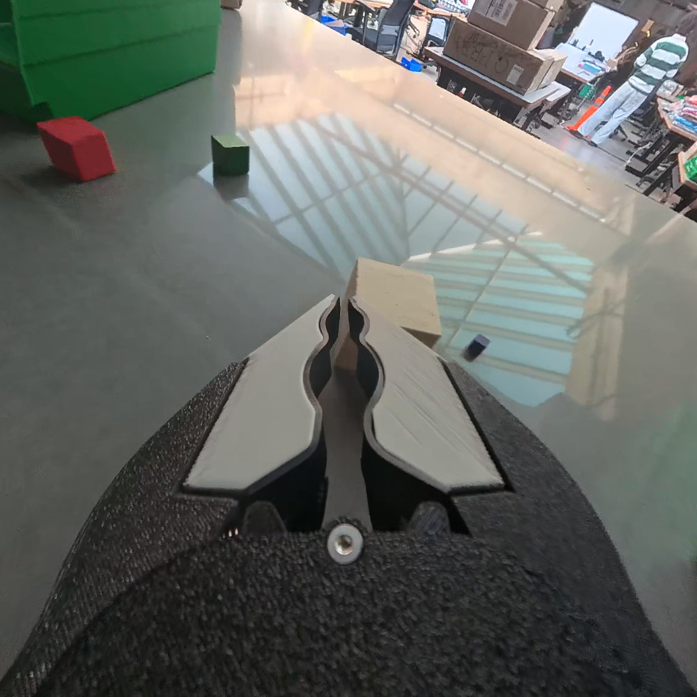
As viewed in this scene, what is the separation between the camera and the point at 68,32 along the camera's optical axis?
0.23 meters

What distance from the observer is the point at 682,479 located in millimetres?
235

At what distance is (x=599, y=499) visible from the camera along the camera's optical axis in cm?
20.8

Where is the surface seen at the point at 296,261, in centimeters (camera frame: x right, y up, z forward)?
(-4.2, 7.1, 25.7)

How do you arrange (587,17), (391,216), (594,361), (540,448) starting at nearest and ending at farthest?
(540,448), (594,361), (391,216), (587,17)

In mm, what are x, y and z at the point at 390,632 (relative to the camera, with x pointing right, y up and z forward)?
(5, -36, 45)

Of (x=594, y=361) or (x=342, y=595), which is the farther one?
(x=594, y=361)

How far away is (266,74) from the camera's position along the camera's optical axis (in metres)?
0.47

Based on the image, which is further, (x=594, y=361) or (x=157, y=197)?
(x=594, y=361)

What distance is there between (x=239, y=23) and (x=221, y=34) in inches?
4.24

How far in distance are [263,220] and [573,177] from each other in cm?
59.4

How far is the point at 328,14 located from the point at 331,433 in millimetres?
5908

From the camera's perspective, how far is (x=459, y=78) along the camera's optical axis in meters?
2.02

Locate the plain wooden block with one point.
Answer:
(398, 300)

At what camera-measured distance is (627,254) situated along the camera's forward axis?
0.44m

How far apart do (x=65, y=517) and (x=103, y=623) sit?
4.93 inches

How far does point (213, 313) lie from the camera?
20.9 centimetres

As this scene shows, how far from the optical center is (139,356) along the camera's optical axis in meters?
0.18
